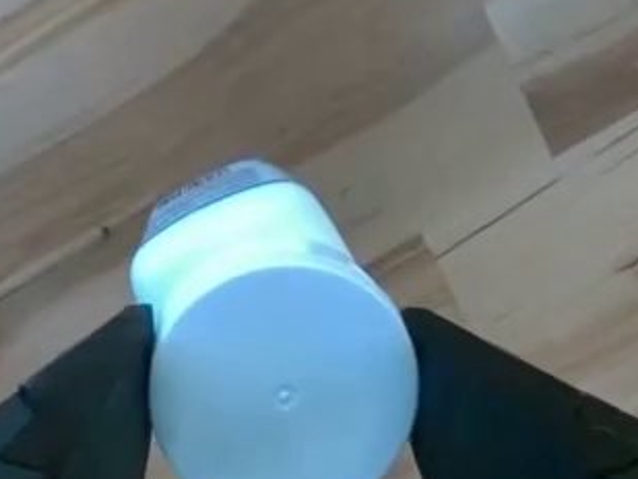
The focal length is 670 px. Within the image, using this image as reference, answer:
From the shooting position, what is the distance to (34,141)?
16.1cm

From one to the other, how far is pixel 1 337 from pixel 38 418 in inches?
4.70

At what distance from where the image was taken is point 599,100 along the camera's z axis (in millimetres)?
186

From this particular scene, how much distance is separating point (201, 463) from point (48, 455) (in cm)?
3.7

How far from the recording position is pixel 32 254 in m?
0.17

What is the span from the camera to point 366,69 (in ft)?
0.57

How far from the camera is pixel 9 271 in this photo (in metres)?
0.17

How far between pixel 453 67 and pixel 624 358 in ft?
0.32

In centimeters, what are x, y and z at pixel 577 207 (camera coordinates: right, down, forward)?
(6.8, -0.9, 19.1)

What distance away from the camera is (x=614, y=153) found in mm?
189

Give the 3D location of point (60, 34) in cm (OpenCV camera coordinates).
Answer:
(-6.4, -5.1, 15.7)

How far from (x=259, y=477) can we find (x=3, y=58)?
122mm

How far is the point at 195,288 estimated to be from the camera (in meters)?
0.09

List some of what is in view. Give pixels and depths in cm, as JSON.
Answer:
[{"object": "white medicine bottle", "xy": [273, 372], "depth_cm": 9.3}]

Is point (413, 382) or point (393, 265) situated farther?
point (393, 265)

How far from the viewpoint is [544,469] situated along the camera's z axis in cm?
7.1

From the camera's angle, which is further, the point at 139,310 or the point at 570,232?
the point at 570,232

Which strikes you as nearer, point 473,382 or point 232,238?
point 473,382
